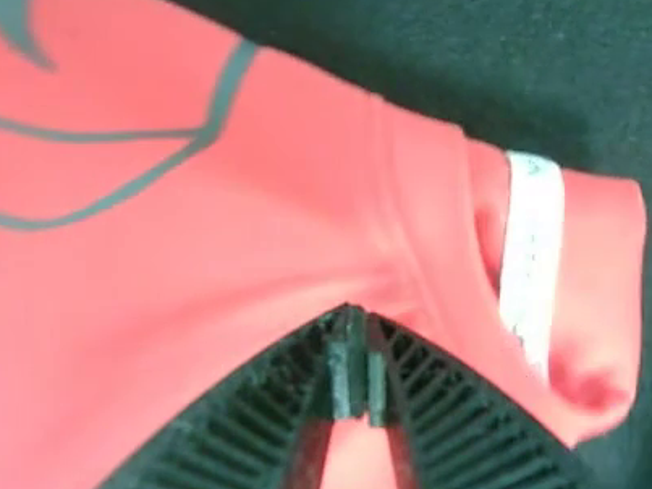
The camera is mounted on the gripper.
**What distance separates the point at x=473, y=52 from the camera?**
160 mm

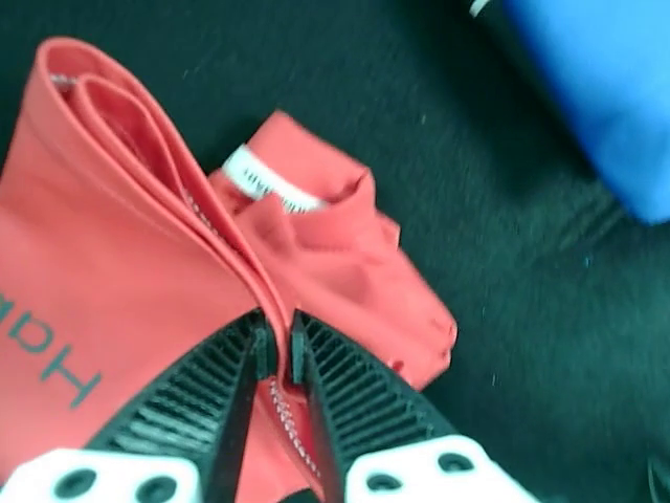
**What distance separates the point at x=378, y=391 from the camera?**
98 mm

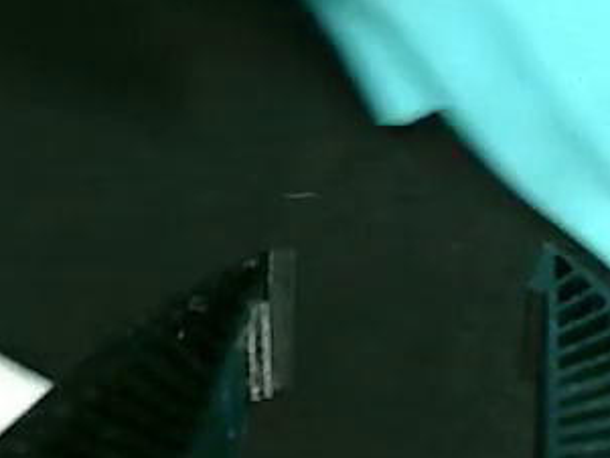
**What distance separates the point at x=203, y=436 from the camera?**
103 mm

